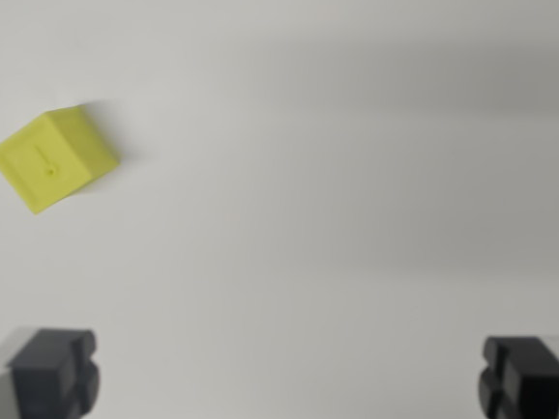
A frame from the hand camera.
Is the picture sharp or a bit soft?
A bit soft.
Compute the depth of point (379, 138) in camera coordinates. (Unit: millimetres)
390
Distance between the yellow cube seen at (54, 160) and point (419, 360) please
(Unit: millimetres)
345
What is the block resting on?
The block is resting on a plain, light grey surface.
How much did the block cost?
Can't tell from the photo.
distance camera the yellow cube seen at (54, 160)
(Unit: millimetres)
351
